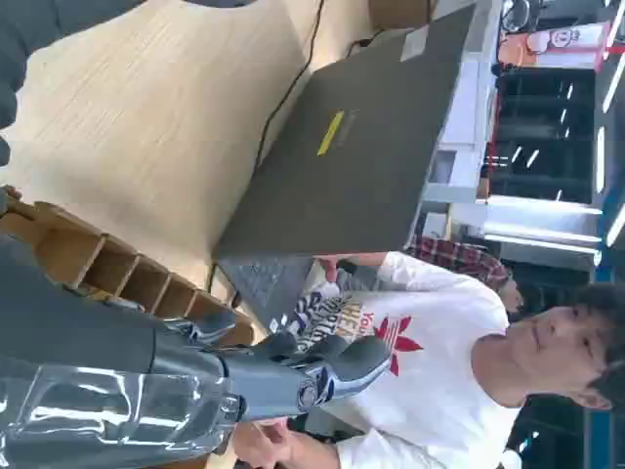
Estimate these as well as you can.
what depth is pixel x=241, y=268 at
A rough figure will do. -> 559 millimetres.
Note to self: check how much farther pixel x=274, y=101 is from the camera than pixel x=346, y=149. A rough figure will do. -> 113 millimetres.
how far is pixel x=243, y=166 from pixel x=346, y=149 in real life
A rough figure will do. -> 142 millimetres.
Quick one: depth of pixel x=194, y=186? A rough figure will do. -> 456 millimetres.
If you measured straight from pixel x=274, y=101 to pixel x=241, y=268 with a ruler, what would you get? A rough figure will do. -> 239 millimetres.
